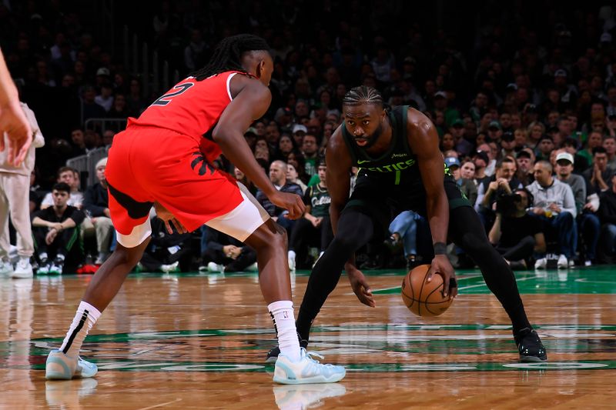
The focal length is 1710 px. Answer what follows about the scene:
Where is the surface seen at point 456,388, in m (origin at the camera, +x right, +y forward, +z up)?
(0.56, 6.45, -0.69)

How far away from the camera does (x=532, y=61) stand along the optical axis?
27.4m

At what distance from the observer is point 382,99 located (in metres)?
8.30

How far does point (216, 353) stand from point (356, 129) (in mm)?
1298

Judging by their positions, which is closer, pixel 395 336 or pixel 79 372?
pixel 79 372

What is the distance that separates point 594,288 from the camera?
49.5 feet

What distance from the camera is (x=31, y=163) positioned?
18791 mm

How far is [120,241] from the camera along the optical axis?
7716 mm

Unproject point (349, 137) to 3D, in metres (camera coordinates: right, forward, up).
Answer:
(0.21, 8.39, 0.33)

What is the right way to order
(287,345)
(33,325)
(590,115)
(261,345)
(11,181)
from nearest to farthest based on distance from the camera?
(287,345) < (261,345) < (33,325) < (11,181) < (590,115)

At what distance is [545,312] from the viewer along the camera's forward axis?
11480 mm

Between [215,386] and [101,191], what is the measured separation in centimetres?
1561

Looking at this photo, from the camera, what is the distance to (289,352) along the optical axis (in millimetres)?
6939

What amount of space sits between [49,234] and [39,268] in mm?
448

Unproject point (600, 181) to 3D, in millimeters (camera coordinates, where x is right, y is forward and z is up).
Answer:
(3659, 21404, 298)

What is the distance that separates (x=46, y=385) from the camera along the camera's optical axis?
22.8ft

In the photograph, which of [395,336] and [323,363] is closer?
[323,363]

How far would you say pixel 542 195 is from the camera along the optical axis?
20529 millimetres

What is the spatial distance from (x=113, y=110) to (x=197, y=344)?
1871 cm

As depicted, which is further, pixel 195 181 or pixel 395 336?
pixel 395 336

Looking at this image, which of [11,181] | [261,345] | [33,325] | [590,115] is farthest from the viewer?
[590,115]

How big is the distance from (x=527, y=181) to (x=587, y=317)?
10.4 m

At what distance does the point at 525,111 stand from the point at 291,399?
18694mm
